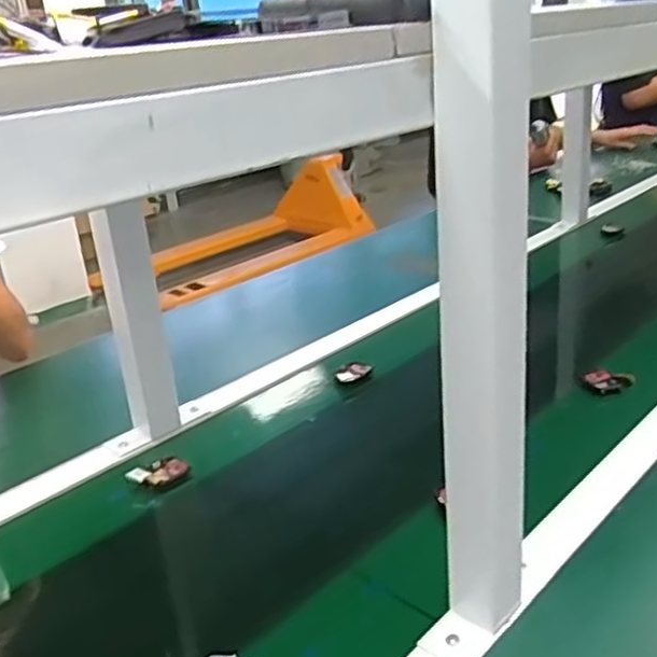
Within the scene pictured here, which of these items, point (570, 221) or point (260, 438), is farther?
point (570, 221)

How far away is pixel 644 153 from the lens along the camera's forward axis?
1796 millimetres

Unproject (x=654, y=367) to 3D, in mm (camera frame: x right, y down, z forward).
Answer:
(482, 58, 1069)

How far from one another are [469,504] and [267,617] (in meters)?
0.371

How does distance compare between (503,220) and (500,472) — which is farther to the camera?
(500,472)

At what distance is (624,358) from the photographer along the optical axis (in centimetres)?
111.2

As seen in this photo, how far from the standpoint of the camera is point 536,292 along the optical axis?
1451 millimetres

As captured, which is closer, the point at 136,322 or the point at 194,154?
the point at 194,154

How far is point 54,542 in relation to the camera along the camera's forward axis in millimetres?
1027

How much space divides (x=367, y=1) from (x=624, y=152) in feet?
5.387

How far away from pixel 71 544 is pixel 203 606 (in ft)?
0.972

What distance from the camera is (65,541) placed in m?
1.036

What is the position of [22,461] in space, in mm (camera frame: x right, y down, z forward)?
(-379, 164, 934)

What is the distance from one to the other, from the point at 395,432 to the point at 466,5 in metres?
0.504

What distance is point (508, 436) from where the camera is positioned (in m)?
0.470

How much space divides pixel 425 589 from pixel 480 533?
3.63 inches

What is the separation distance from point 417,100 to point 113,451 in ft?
1.783

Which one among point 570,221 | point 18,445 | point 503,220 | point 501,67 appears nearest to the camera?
point 501,67

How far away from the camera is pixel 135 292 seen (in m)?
0.752

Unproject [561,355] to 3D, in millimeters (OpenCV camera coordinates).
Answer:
(471, 55, 1467)

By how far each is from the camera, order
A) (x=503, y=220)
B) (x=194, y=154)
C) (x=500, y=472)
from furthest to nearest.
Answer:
(x=500, y=472) → (x=503, y=220) → (x=194, y=154)

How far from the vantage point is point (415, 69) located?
1.302ft

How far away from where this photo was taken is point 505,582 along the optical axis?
51.8 cm
